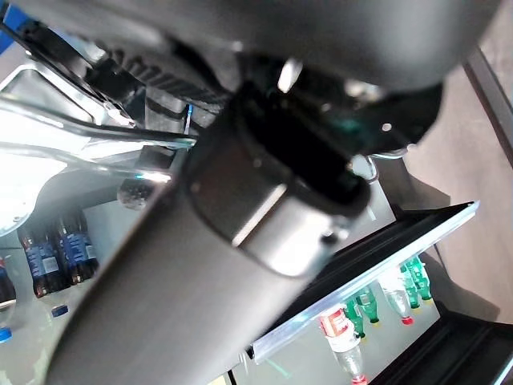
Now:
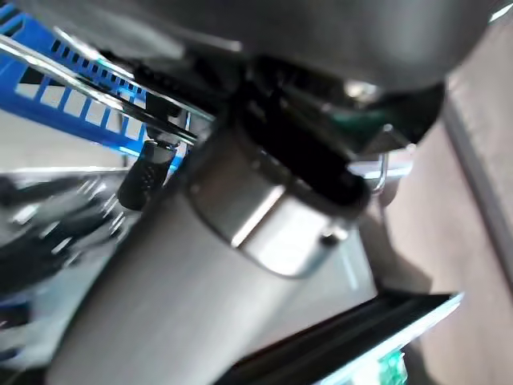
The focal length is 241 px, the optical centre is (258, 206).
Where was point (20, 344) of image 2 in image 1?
hidden
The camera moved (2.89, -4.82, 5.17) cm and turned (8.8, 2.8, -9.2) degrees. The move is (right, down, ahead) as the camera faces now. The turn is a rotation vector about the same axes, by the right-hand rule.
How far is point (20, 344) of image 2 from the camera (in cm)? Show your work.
In image 1: hidden, so can't triangulate
Depth by eye ≈ 46.0 cm
